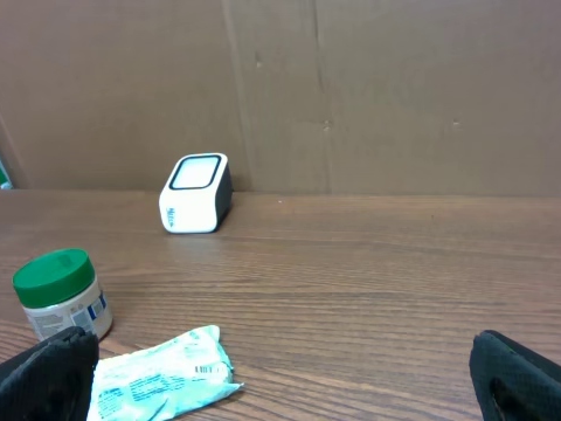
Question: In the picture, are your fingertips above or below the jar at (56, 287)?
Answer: below

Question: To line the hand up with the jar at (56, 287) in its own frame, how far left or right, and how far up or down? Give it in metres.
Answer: 0.212 left / 0.133 down

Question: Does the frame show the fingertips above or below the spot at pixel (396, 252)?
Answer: below

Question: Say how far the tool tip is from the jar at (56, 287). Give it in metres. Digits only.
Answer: 0.324

